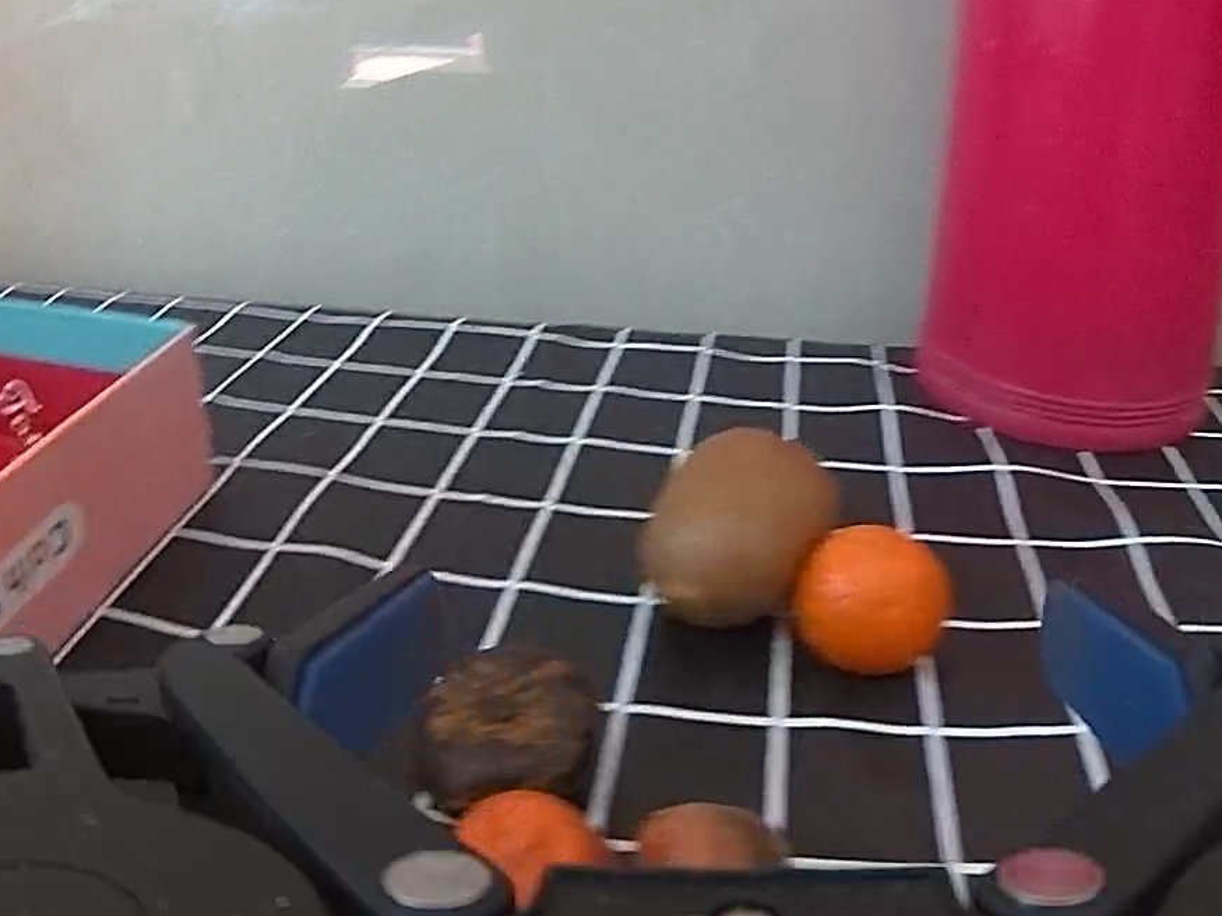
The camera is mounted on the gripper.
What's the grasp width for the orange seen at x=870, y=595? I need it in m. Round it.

I'd put it at 0.04 metres.

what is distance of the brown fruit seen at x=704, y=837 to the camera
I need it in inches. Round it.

Depth: 7 inches.

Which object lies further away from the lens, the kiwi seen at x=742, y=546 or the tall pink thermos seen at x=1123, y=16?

Farther: the tall pink thermos

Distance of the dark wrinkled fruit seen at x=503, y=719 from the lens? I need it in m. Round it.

Roughly 0.20 metres from the viewpoint.

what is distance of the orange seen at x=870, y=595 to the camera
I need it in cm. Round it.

Estimated at 25 centimetres.

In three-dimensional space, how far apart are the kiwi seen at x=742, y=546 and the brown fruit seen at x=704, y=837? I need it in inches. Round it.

4 inches

